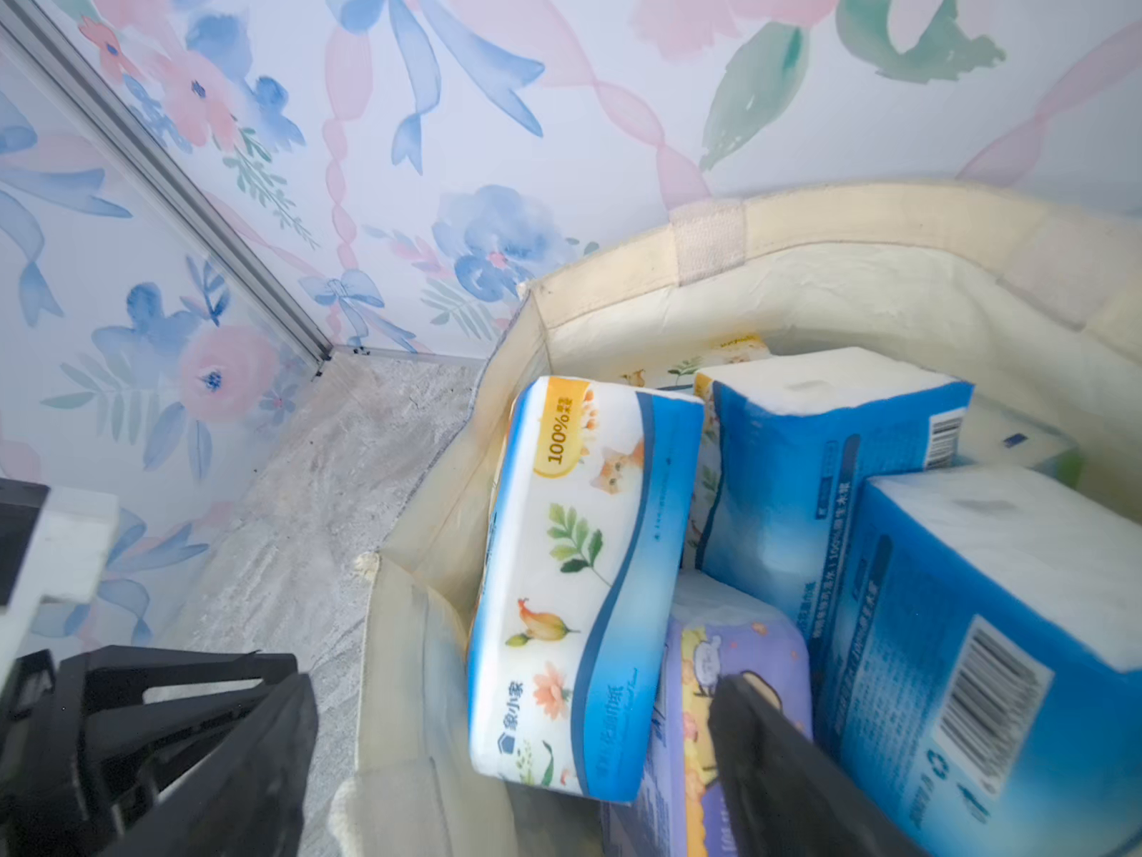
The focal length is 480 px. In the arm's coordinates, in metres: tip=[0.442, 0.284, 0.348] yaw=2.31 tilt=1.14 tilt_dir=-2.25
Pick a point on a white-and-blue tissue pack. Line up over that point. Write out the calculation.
White-and-blue tissue pack: pixel (1028, 703)
Spot straight below the gripper: (609, 752)
Gap right in the picture ~ 0.119 m
Gap up in the picture ~ 0.008 m
Picture right, in the arm's axes = (cos(yaw), sin(yaw)) = (cos(2.31), sin(2.31)) = (-0.674, 0.739)
Picture up, in the arm's axes = (-sin(yaw), cos(yaw)) = (-0.739, -0.674)
Move = gap right * picture right + gap up * picture up = 0.119 * (-0.674, 0.739) + 0.008 * (-0.739, -0.674) = (-0.086, 0.083) m
Goal = tip + move = (0.442, 0.284) + (-0.086, 0.083) = (0.356, 0.367) m
Distance to move = sqrt((-0.086)**2 + 0.083**2) = 0.120 m
Lined up before moving (within 0.02 m)? 0.120 >= 0.02, so no
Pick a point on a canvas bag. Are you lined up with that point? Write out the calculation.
Canvas bag: pixel (1014, 292)
Spot straight below the gripper: (609, 752)
Gap right in the picture ~ 0.186 m
Gap up in the picture ~ 0.149 m
Picture right, in the arm's axes = (cos(yaw), sin(yaw)) = (cos(2.31), sin(2.31)) = (-0.674, 0.739)
Picture up, in the arm's axes = (-sin(yaw), cos(yaw)) = (-0.739, -0.674)
Move = gap right * picture right + gap up * picture up = 0.186 * (-0.674, 0.739) + 0.149 * (-0.739, -0.674) = (-0.235, 0.037) m
Goal = tip + move = (0.442, 0.284) + (-0.235, 0.037) = (0.207, 0.321) m
Distance to move = sqrt((-0.235)**2 + 0.037**2) = 0.238 m
Lined up (within 0.02 m)? 0.238 >= 0.02, so no
